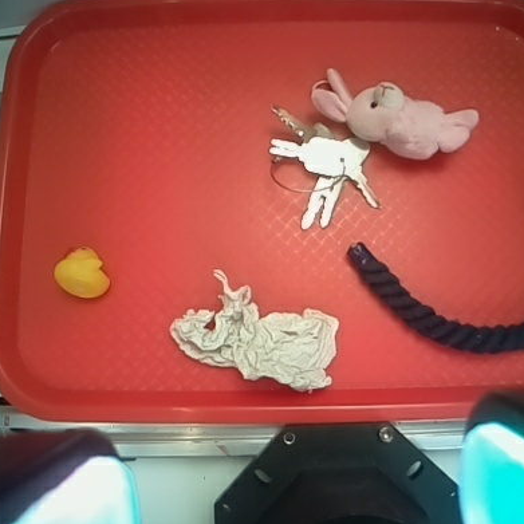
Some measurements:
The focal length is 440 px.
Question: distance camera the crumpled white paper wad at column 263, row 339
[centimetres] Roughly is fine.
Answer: 27 centimetres

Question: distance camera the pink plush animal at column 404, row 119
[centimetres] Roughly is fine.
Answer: 27 centimetres

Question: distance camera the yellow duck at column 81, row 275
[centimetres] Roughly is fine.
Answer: 27 centimetres

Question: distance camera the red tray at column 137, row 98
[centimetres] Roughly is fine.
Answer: 30 centimetres

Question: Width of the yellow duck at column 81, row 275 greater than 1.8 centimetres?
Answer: yes

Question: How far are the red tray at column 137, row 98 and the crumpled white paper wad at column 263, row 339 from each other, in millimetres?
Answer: 189 millimetres

